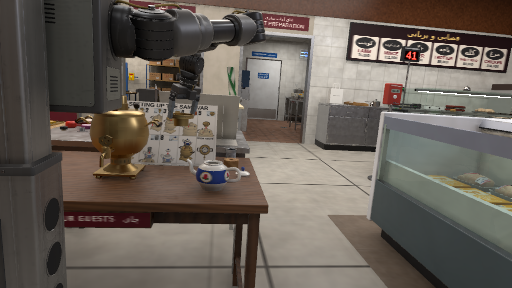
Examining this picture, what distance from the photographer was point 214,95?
1608 millimetres

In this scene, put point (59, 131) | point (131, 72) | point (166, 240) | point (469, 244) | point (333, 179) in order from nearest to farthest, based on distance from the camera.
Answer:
point (469, 244) → point (59, 131) → point (166, 240) → point (333, 179) → point (131, 72)

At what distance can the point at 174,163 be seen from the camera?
134.2 cm

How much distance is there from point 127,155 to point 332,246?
1601 millimetres

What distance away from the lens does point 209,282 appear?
166.6 cm

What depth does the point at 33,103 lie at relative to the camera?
1.723 ft

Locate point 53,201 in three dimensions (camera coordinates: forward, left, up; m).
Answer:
(0.580, 0.386, -0.110)

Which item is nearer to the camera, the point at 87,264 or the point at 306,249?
the point at 87,264

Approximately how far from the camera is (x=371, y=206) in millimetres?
2364

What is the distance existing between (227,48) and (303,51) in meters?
5.58

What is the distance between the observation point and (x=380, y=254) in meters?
2.09

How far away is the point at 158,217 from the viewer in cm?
96.5

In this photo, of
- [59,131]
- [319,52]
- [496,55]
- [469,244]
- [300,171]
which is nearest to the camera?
[469,244]

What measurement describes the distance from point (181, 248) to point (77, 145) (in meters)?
0.93

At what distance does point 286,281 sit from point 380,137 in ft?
4.10

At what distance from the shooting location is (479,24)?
6344 millimetres

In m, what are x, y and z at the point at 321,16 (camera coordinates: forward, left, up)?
(5.975, -1.286, 2.504)

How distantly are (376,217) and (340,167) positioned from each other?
89.92 inches

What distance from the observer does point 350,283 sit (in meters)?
1.74

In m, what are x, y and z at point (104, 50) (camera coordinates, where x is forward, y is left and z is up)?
(0.627, 0.312, 0.193)

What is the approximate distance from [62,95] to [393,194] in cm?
202.2

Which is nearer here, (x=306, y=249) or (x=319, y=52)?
(x=306, y=249)

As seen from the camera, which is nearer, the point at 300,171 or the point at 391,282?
the point at 391,282
